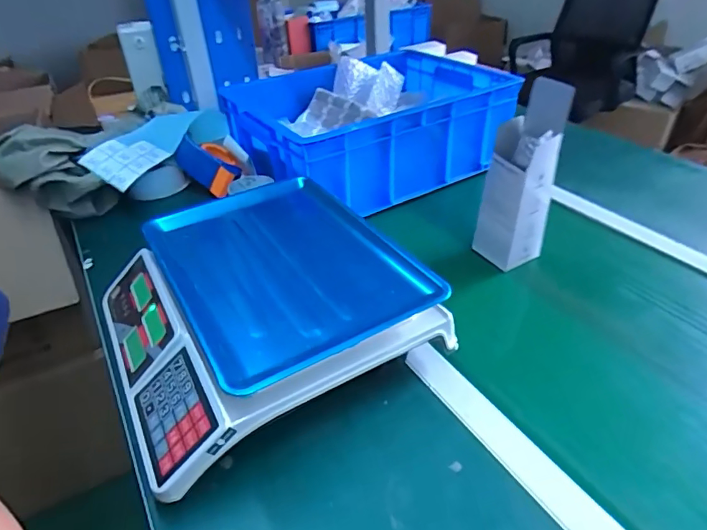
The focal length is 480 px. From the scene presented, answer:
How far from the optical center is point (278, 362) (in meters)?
0.431

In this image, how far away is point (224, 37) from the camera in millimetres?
1114

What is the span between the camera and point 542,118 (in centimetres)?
62.6

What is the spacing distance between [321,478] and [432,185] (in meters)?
0.596

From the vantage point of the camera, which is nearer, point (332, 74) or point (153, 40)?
point (332, 74)

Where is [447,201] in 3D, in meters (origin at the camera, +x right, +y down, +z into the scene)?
(0.167, -0.112, 0.856)

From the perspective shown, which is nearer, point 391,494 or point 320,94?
point 391,494

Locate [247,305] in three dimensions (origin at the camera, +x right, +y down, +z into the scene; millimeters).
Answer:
(-113, 43, 512)

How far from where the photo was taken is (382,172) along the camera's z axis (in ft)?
2.700

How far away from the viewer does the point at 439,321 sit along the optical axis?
1.670 feet

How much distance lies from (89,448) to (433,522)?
1.069 m

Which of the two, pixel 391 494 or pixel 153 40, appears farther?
pixel 153 40

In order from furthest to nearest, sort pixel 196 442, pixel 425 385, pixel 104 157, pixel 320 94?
pixel 320 94 → pixel 104 157 → pixel 425 385 → pixel 196 442

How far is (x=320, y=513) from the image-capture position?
1.408 ft

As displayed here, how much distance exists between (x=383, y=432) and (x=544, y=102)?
458 millimetres

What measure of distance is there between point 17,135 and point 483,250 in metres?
0.823

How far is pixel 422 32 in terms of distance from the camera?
1656 mm

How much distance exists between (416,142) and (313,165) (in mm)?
195

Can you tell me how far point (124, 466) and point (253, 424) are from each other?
3.293 ft

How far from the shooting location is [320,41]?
150.4 cm

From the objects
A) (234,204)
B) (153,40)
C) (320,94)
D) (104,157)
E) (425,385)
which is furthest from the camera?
(153,40)

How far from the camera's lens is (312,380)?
1.483 ft

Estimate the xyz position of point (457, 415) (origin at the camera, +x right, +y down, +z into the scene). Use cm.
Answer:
(10.7, 15.4, 49.4)
